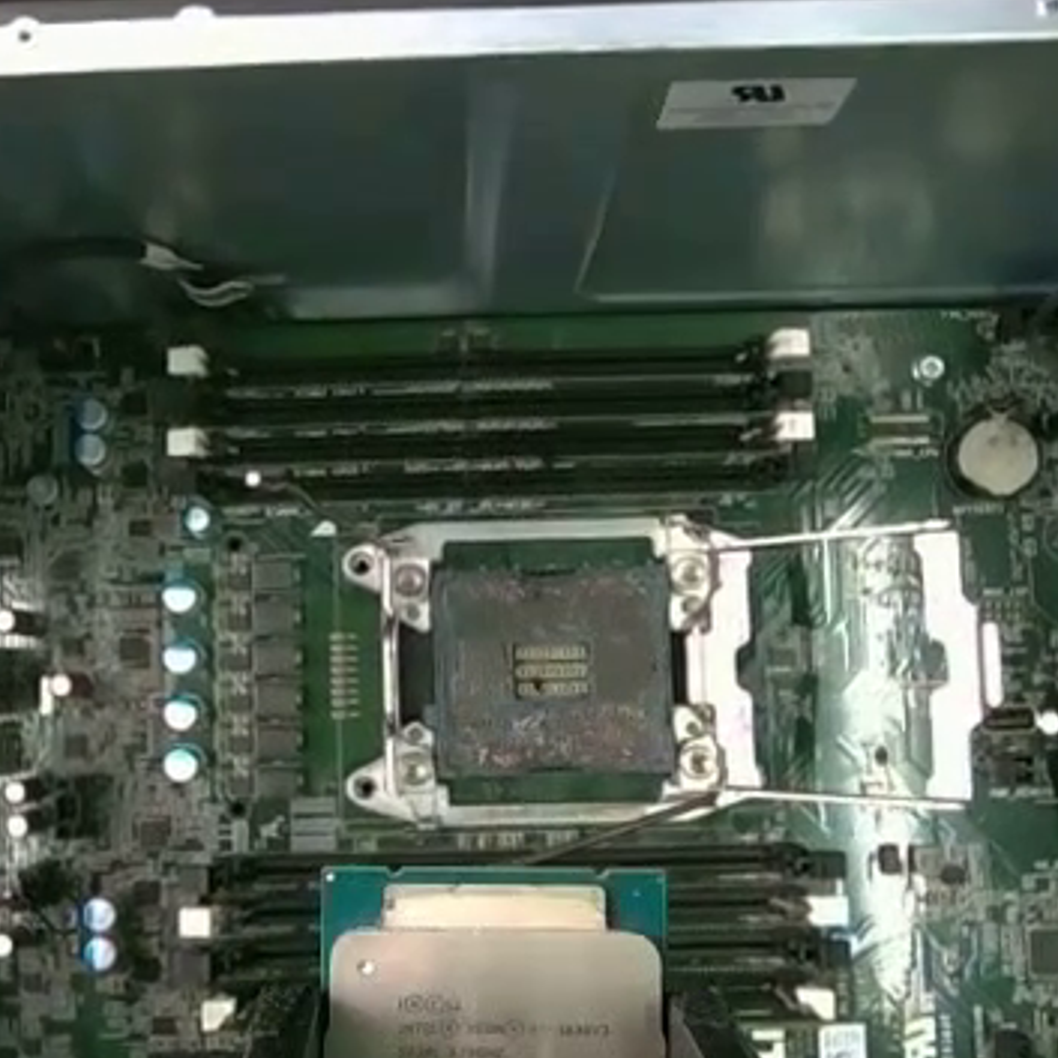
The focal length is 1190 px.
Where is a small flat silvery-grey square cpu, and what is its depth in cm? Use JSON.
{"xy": [493, 1047], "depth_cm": 15.0}
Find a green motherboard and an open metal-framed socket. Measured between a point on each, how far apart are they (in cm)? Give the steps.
Green motherboard: pixel (876, 954), depth ≈ 29.2 cm
Open metal-framed socket: pixel (540, 669), depth ≈ 29.7 cm
Difference in the image plane ≈ 10.8 cm
Depth difference = 29.7 - 29.2 = 0.5 cm
Total distance = √(difference in the image plane² + depth difference²) = √(10.8² + 0.5²) = 10.8 cm
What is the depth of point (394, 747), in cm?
29.5
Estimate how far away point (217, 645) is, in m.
0.300
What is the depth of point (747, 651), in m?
0.299
